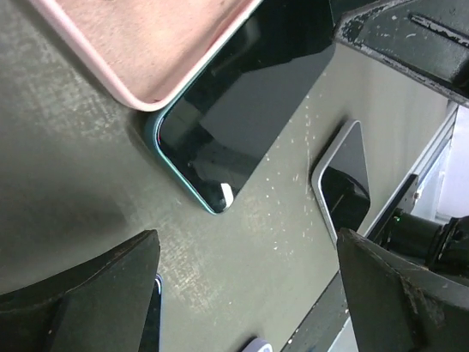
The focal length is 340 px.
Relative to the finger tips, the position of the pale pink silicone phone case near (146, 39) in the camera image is higher.
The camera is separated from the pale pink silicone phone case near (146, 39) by 13 cm.
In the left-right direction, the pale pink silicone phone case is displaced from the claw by 4 cm to the left.
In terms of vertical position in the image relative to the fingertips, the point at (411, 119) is further up.
